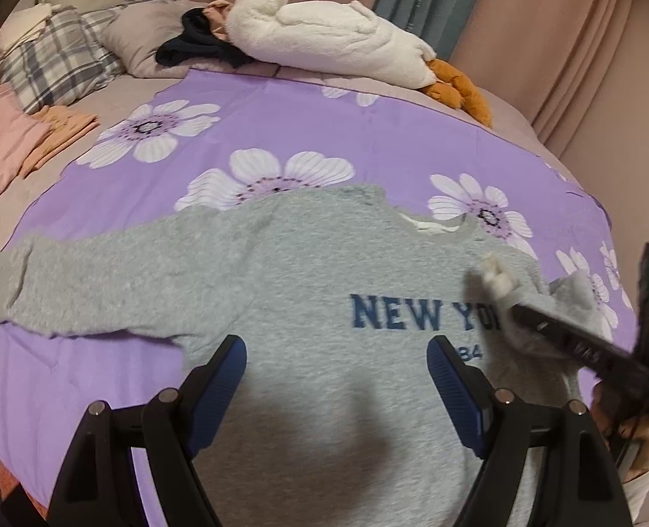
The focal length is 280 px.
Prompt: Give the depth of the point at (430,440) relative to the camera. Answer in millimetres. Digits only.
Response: 167

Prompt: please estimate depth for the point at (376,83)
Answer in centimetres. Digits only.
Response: 53.1

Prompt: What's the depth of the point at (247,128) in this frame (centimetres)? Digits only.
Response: 39.5

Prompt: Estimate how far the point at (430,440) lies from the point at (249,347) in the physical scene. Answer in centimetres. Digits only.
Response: 15.2

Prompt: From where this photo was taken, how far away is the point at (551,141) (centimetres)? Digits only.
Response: 108.0

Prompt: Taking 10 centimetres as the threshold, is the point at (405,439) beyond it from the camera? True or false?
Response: True.

